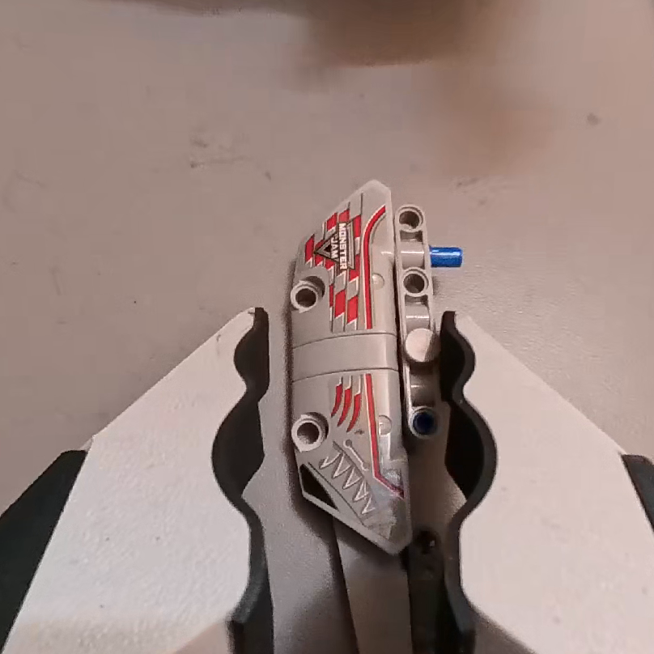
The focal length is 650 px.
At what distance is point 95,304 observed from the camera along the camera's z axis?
157mm

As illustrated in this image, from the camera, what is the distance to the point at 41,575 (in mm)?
73

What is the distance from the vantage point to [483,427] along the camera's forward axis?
0.10 meters

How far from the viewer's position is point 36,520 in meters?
0.08
